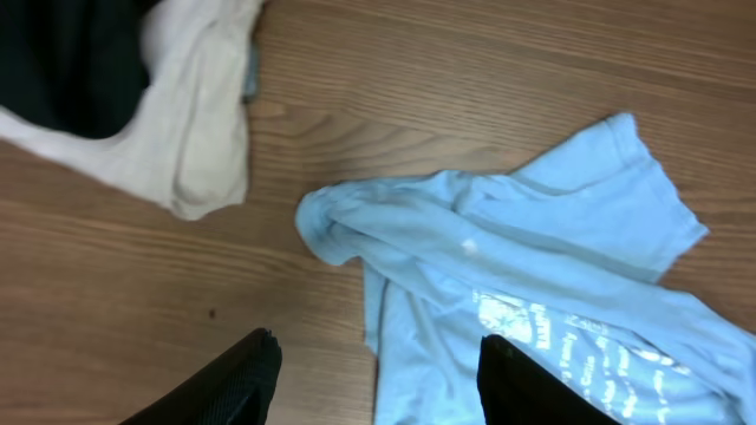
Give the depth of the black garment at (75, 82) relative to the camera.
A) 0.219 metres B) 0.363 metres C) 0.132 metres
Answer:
A
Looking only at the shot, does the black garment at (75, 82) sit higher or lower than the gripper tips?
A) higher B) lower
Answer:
A
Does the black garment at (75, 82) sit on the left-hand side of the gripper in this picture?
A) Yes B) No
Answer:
A
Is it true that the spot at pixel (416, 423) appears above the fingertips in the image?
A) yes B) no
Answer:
B
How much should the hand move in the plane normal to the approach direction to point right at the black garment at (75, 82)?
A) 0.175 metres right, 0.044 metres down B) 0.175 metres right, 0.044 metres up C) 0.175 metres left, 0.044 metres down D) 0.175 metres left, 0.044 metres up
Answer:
D
